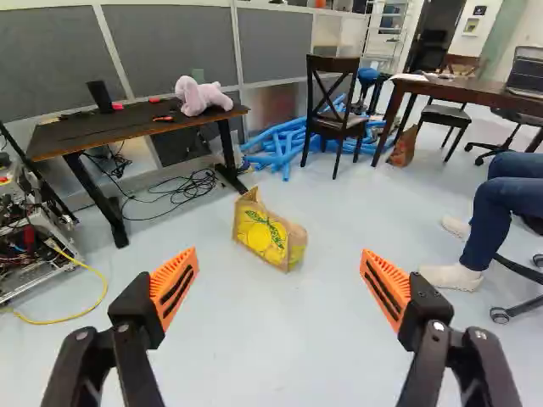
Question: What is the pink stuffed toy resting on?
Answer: The pink stuffed toy is on the dark desk by the wall.

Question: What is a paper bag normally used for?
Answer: A paper bag is normally used for carrying things such as groceries.

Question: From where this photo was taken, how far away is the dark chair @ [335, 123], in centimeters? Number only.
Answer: 160.0

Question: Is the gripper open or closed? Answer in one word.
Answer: Open

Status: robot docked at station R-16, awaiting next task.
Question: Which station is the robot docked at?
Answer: The robot is docked at station R-16.

